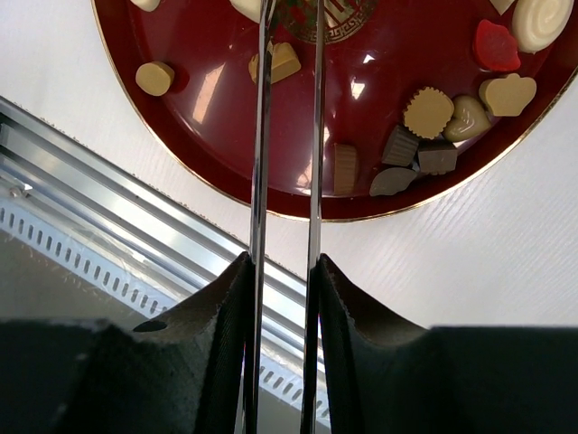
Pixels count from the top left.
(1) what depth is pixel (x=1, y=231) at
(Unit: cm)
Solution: around 35.5 centimetres
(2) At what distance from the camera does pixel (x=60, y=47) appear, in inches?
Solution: around 10.8 inches
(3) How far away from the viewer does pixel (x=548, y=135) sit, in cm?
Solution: around 22.3 centimetres
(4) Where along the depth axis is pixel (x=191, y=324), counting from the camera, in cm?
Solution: around 7.5 centimetres
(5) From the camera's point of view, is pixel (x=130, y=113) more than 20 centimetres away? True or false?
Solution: true
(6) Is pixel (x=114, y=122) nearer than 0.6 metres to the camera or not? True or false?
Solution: true
